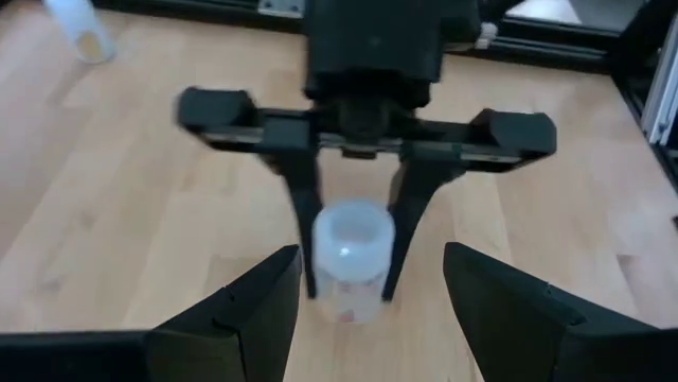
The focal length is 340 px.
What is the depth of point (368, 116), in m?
0.15
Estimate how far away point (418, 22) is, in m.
0.12
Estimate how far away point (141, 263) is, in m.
0.24
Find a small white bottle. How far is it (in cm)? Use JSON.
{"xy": [354, 228], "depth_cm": 14.5}
